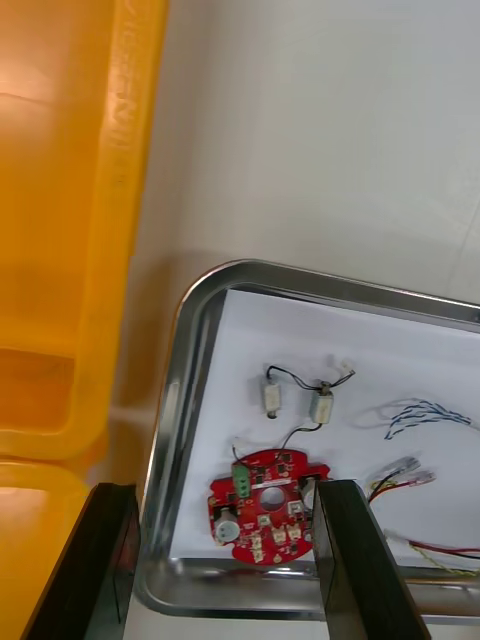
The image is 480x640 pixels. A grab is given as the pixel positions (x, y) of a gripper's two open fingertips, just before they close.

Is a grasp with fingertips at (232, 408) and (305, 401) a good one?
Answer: Yes

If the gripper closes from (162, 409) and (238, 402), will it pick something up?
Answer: No

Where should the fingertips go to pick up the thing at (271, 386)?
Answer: [[246, 401], [293, 392]]

